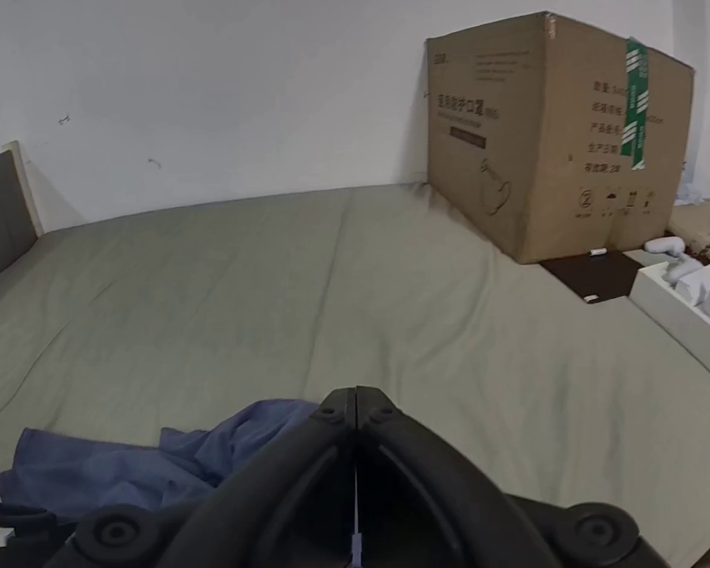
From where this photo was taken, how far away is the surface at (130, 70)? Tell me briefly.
Looks like 30.9 inches.

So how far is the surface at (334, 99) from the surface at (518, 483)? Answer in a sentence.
They're about 41.7 inches apart.

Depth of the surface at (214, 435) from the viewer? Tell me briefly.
Roughly 12.8 inches from the viewpoint.

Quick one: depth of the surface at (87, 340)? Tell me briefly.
Close to 18.7 inches.

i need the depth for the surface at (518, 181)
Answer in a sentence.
Its depth is about 24.3 inches.

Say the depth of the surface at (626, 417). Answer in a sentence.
Its depth is about 12.7 inches.

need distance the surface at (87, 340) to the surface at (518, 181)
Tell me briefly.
Roughly 33.9 inches in a straight line.

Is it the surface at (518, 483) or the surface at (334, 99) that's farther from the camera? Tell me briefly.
Looks like the surface at (334, 99).

